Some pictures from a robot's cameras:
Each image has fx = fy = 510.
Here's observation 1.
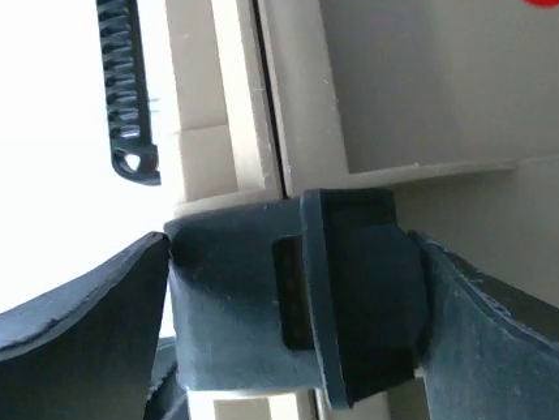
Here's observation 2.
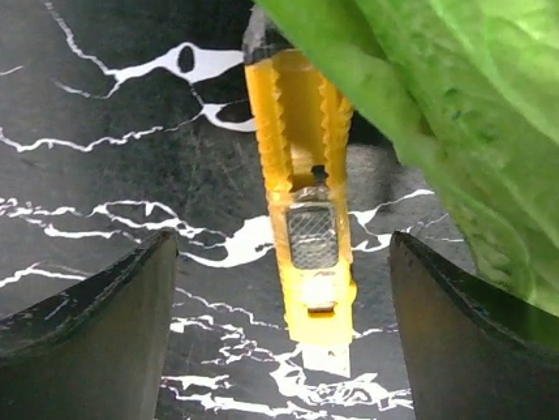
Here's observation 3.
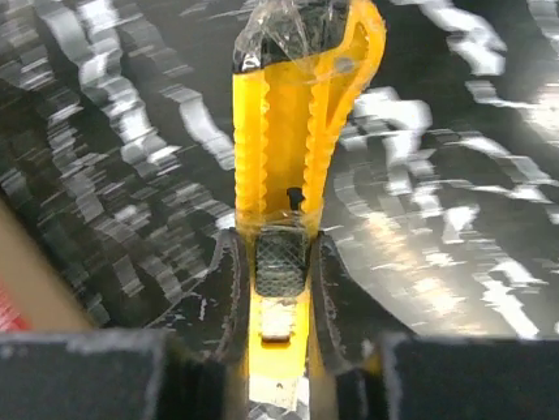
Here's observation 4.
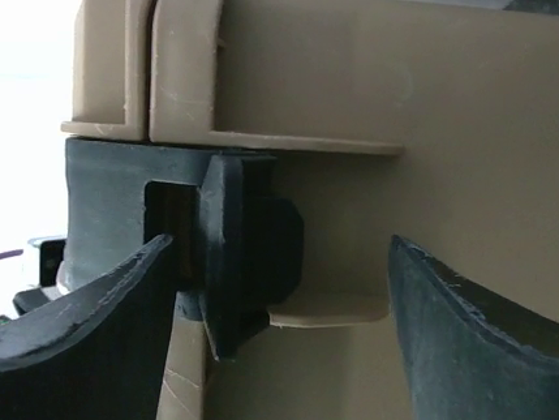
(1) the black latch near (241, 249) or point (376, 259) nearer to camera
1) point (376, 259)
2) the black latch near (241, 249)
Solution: 2
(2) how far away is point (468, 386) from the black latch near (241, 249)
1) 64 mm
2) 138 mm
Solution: 1
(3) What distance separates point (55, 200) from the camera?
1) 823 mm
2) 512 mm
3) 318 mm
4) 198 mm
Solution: 1
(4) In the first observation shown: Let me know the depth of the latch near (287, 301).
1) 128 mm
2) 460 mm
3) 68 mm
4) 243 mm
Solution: 1
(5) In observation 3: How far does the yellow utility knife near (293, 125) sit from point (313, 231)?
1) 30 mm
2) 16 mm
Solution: 1
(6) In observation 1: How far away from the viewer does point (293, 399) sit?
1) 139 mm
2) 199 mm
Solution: 1
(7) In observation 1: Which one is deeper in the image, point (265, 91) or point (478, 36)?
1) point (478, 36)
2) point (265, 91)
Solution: 1
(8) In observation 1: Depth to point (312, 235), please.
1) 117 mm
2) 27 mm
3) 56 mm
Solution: 1
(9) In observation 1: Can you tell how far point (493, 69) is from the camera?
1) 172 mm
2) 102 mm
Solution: 1
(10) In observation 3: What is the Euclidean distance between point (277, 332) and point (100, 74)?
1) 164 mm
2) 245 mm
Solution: 2
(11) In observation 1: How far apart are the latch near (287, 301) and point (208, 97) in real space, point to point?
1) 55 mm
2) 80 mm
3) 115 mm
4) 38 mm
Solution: 2
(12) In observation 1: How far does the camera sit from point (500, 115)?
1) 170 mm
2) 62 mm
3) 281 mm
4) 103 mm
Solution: 1
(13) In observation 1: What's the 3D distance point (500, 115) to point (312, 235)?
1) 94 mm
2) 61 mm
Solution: 1
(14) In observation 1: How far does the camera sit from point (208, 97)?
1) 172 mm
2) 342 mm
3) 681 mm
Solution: 1
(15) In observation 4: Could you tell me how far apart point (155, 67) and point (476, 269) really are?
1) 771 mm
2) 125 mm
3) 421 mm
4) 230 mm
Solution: 2
